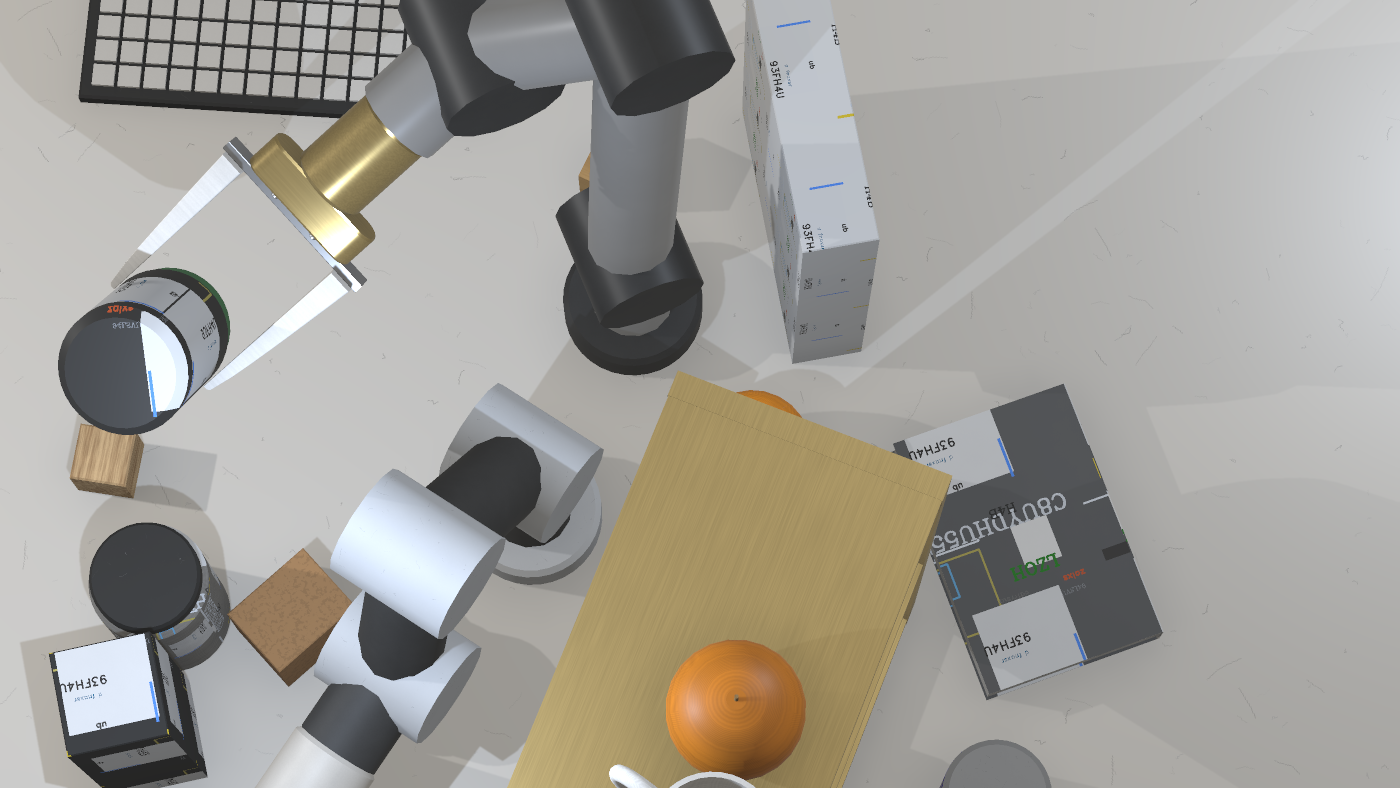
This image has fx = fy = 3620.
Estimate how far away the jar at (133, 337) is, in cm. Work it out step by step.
Real size ≈ 7.9 cm
Edges: (98, 303), (191, 395)
Size in pixels = sqrt((191 - 98)^2 + (395 - 303)^2) = 131 px
Depth = focal length * real size / size in pixels = 3620 * 7.9 / 131 = 218.3 cm
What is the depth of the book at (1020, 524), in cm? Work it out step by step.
Real size ≈ 19.4 cm
Edges: (978, 414), (1075, 667)
Size in pixels = sqrt((1075 - 978)^2 + (667 - 414)^2) = 271 px
Depth = focal length * real size / size in pixels = 3620 * 19.4 / 271 = 259.1 cm
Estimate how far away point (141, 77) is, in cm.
266.2
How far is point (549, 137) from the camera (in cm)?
266.5
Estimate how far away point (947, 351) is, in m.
2.624
